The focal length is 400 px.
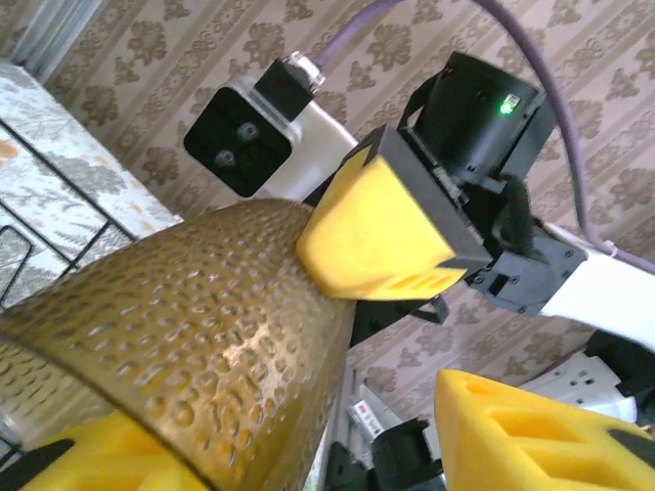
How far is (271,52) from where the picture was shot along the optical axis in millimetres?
623

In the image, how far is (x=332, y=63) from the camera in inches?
24.33

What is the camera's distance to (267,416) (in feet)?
0.228

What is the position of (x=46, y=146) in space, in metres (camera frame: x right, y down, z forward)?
(-0.379, -0.133, 0.526)

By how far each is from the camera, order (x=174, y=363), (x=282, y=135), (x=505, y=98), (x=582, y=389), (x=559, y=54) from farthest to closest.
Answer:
1. (x=559, y=54)
2. (x=582, y=389)
3. (x=505, y=98)
4. (x=282, y=135)
5. (x=174, y=363)

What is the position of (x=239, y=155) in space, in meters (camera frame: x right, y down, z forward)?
(-0.041, -0.041, 0.181)

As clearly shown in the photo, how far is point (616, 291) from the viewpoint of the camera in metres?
0.300

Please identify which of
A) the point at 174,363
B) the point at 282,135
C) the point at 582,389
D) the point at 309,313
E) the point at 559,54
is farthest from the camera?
the point at 559,54

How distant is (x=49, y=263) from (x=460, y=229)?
17.11 inches

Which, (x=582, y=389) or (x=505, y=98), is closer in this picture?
(x=505, y=98)

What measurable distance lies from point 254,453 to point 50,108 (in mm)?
707

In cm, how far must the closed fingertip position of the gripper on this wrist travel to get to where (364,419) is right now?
59.1

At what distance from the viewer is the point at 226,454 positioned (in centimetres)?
6.1

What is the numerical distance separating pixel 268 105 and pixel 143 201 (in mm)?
513

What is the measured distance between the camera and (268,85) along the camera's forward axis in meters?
0.170

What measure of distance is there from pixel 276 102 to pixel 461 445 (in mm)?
149

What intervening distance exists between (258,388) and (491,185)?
0.205m

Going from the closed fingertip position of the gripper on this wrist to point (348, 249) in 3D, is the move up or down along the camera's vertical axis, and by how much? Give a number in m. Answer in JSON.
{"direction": "up", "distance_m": 0.034}

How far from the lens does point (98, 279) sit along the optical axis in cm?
7.2

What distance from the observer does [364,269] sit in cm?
9.7

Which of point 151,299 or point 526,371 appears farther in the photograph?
point 526,371

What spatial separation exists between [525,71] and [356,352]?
0.548m

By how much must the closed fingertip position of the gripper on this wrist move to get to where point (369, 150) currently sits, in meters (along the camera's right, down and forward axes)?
(0.010, -0.063, 0.025)

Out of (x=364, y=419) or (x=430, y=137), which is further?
(x=364, y=419)

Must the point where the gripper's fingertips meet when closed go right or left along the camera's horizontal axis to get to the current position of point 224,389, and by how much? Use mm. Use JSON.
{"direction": "left", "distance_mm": 19}

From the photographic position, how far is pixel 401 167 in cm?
11.2

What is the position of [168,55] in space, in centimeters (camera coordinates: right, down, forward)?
(-26.4, -30.9, 64.1)
